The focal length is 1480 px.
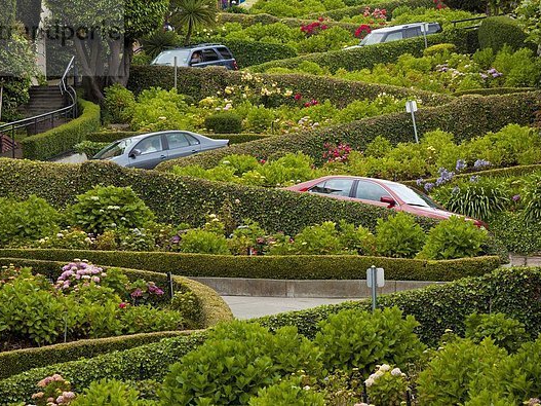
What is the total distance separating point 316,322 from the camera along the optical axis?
49.7ft

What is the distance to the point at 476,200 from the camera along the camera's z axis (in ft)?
81.8

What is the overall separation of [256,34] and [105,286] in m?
38.0

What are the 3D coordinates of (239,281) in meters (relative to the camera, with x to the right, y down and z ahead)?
(-0.43, 1.10, 20.80)

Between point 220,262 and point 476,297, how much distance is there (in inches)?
232

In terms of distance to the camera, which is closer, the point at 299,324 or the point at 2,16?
the point at 299,324

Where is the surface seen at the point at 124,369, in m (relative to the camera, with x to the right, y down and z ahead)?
(-1.36, 1.55, 13.82)

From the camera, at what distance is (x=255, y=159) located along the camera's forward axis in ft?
93.9

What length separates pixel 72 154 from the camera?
34.8 metres

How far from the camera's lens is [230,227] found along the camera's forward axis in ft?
76.2

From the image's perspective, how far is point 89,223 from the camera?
23.0 metres

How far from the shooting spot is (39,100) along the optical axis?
40435 mm

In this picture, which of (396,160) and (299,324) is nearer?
(299,324)

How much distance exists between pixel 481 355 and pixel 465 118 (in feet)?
67.4

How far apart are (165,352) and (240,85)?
2710cm

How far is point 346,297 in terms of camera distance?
20386 millimetres

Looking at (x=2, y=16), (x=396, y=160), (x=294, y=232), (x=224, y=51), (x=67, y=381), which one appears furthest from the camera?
(x=224, y=51)

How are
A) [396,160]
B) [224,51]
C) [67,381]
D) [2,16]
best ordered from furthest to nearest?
[224,51], [2,16], [396,160], [67,381]

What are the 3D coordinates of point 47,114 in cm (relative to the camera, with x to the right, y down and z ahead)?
(-546, -216, 3631)

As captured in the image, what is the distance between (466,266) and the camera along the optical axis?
2002cm

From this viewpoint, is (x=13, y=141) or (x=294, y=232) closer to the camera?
(x=294, y=232)

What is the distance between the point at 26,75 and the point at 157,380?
968 inches

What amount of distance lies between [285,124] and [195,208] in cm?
1321
